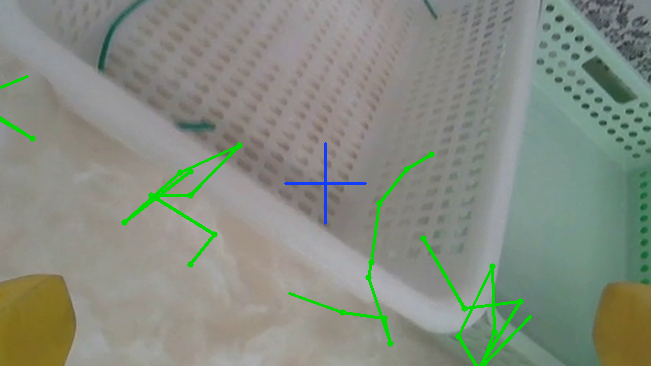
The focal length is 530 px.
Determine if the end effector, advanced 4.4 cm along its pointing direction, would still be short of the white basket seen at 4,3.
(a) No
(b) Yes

b

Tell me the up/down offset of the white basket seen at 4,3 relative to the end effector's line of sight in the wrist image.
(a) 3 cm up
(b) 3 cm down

a

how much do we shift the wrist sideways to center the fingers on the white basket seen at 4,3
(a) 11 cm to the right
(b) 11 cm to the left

b

